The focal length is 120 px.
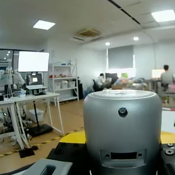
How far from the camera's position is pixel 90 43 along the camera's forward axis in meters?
5.335

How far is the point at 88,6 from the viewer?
97.63 inches

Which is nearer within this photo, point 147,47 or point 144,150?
point 144,150

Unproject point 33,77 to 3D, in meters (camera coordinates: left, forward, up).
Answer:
(1.040, 2.175, 0.161)

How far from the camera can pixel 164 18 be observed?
8.409ft

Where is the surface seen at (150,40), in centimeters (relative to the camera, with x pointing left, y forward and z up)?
(-252.6, 436.4, 198.5)

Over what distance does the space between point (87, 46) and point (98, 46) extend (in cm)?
54.1

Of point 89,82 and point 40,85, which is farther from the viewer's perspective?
point 89,82

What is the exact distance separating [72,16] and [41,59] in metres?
1.669

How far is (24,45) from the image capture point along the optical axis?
5.077 m

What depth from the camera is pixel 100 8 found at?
2600 mm

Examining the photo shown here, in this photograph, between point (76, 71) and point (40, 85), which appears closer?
point (40, 85)

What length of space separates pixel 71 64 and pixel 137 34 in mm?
2977

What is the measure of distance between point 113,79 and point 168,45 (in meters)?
2.864

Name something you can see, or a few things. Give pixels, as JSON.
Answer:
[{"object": "grey cylindrical probe", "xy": [121, 116]}]

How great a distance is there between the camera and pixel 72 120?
2899mm

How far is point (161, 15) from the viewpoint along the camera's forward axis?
240.4 centimetres

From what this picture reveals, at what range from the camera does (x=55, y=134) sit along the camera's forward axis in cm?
217.3
